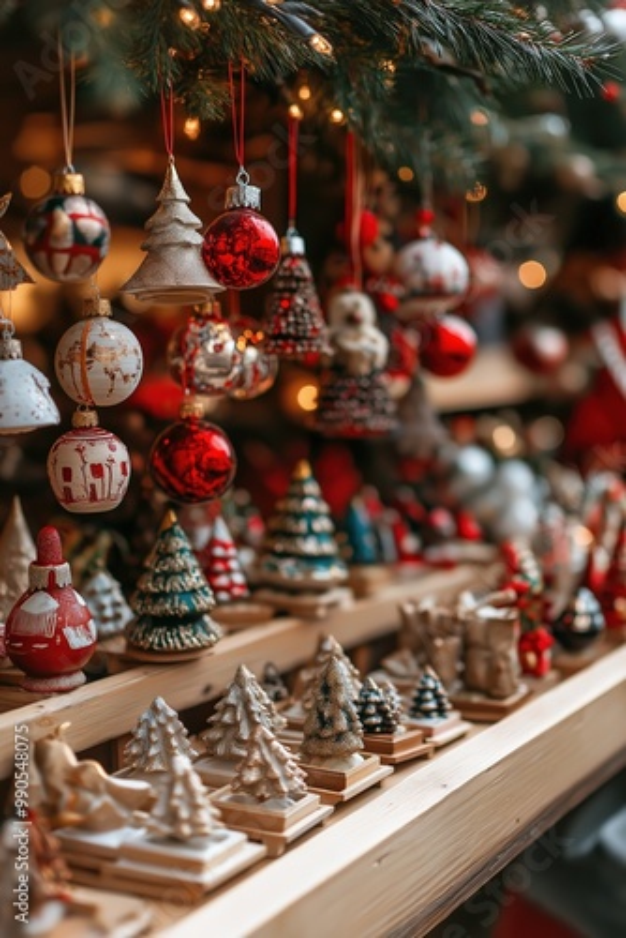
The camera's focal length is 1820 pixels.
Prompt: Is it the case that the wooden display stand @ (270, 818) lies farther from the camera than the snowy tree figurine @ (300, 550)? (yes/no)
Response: no

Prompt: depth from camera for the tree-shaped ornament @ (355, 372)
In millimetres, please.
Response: 1531mm

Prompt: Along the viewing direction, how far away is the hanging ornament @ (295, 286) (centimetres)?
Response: 140.0cm

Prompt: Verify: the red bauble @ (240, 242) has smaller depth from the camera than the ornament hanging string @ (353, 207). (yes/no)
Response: yes

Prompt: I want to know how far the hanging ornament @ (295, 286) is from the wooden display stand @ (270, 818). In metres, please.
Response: 0.424m

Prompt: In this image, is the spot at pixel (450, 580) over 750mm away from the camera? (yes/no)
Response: yes

